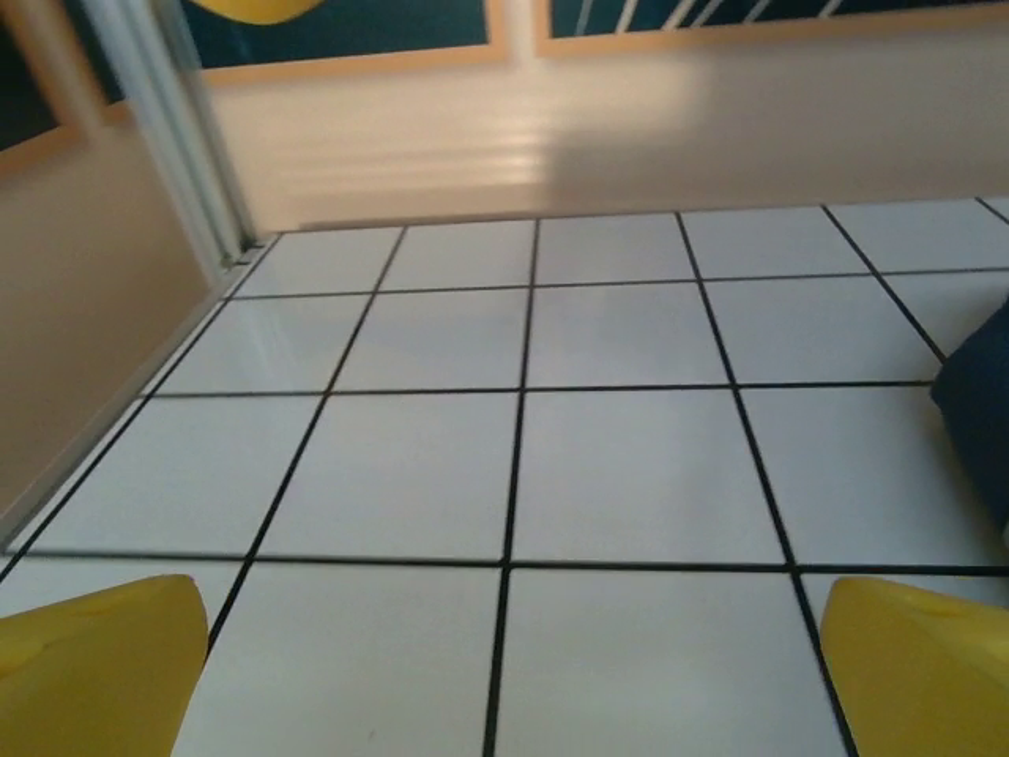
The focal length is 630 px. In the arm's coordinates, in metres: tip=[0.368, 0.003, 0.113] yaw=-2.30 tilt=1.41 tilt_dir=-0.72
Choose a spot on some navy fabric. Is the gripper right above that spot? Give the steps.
Navy fabric: at (971, 385)
Going straight down, the gripper lands: below the picture
Gap right in the picture ≈ 0.168 m
Gap up in the picture ≈ 0.130 m
Picture right, in the arm's axes = (cos(yaw), sin(yaw)) = (cos(-2.30), sin(-2.30)) = (-0.666, -0.746)
Picture up, in the arm's axes = (-sin(yaw), cos(yaw)) = (0.746, -0.666)
Move = gap right * picture right + gap up * picture up = 0.168 * (-0.666, -0.746) + 0.130 * (0.746, -0.666) = (-0.015, -0.212) m
Target = tip + move = (0.368, 0.003) + (-0.015, -0.212) = (0.353, -0.209) m
Length of the move = sqrt((-0.015)^2 + (-0.212)^2) = 0.213 m
Lined up (within 0.02 m)? 0.213 >= 0.02, so no
